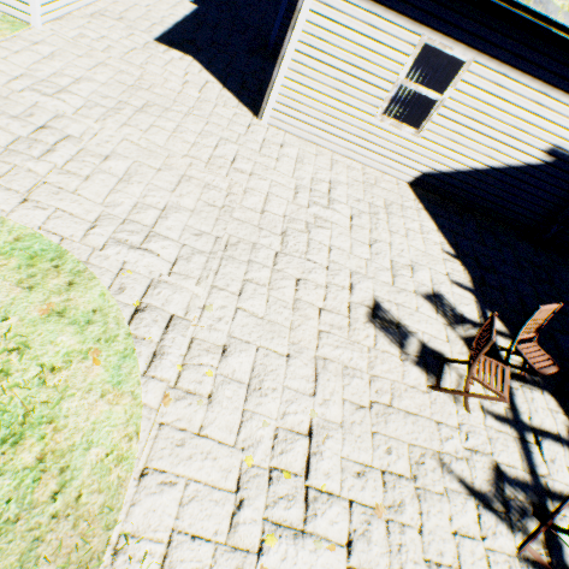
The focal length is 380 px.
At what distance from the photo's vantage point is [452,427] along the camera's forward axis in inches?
193

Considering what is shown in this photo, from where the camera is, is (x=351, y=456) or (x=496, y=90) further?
(x=496, y=90)

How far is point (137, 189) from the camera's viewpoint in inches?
213

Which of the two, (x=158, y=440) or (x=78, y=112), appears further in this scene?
(x=78, y=112)

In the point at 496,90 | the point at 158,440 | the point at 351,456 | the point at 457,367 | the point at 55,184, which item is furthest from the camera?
the point at 496,90

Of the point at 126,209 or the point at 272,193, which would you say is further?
the point at 272,193

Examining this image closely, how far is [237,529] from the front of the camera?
10.8 ft

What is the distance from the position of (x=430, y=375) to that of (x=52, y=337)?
458 centimetres

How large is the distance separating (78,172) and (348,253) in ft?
13.9

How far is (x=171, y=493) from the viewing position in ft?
10.7

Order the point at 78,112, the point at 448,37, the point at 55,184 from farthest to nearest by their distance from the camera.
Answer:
the point at 448,37, the point at 78,112, the point at 55,184

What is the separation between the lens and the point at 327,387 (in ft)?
15.0

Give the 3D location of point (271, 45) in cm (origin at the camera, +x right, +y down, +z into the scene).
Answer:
(-41, -674, 1066)

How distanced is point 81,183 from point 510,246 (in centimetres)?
847

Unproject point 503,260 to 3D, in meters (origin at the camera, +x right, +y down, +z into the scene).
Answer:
(4.39, -0.50, 8.15)

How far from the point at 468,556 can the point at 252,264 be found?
395 cm

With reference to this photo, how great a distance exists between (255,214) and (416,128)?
4.52 meters

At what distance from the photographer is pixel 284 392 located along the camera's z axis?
169 inches

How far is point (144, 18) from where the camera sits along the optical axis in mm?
9387

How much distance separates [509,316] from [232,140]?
5.86 meters

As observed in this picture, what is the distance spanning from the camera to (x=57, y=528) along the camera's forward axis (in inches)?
111

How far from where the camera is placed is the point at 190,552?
10.1 feet

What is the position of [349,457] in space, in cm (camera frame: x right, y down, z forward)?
(66, 180, 412)
